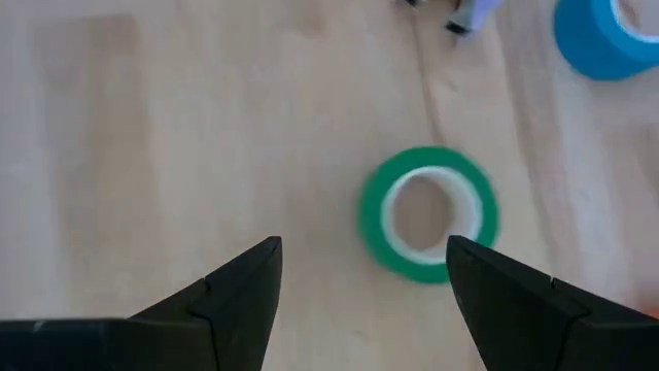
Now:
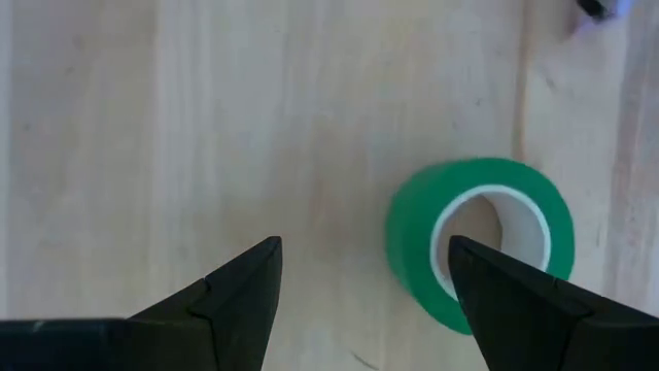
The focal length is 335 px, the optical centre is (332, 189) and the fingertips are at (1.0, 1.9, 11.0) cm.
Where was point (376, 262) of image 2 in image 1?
[353, 245]
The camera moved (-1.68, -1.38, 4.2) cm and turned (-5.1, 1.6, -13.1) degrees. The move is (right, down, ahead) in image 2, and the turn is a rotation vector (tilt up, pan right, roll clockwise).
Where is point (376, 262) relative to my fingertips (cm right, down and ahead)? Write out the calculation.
Match in image 1: (353, 245)
Lens distortion: small
With the camera's turn undone = (353, 245) rotated by (5.1, -1.6, 13.1) degrees = (334, 217)
Shift in y = 217 - 262 = -45 px
Pixels from centre = 217 - 189 = 28 px
Depth = (focal length · move down - pixels from centre · move ahead) / shift = (335 · (-1.38) - 28 · 4.2) / (-45) = (-462.3 - 117.6) / (-45) = -579.9 / (-45) = 12.9 cm
Right of the camera = (x - centre x) · depth / focal length = (376 - 332) · 12.9 / 335 = 1.7 cm
Down from the camera = (y - centre y) · depth / focal length = (262 - 189) · 12.9 / 335 = 2.8 cm
From the fingertips = (right, down, depth) - fingertips = (1.7, 2.8, 12.9) - (1.0, 1.9, 11.0) = (0.7, 0.9, 1.9) cm
Between the fingers? no
